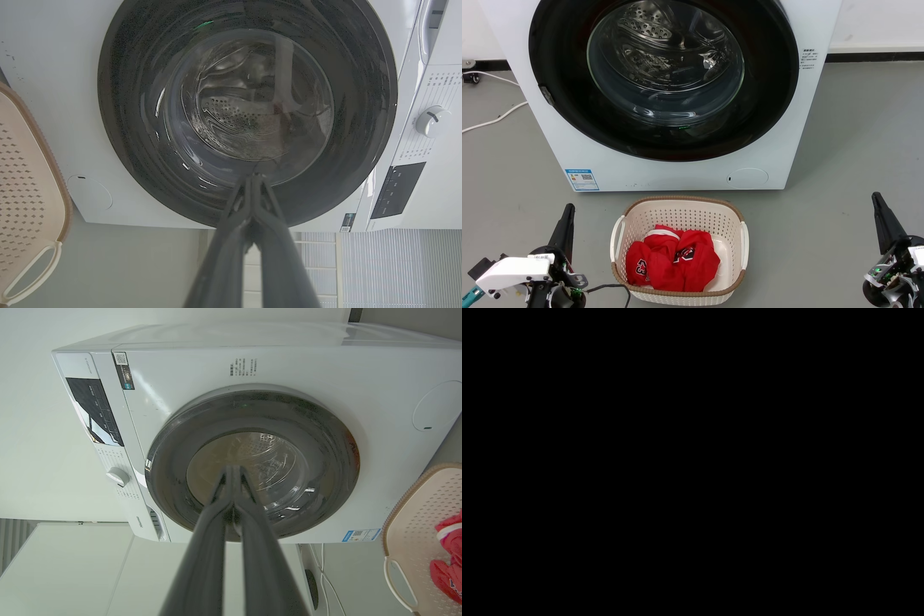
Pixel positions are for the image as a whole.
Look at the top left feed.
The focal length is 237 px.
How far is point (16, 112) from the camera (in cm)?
35.2
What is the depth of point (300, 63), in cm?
40.6
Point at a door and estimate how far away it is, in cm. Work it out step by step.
Location: (134, 120)
Edge pixels: (101, 113), (394, 113)
Span in the image = 394 - 101 = 293 px
Physical span ≈ 50.6 cm
Distance from the camera = focal length * physical span / span in the image = 237 * 50.6 / 293 = 40.9 cm
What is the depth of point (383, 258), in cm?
213.6
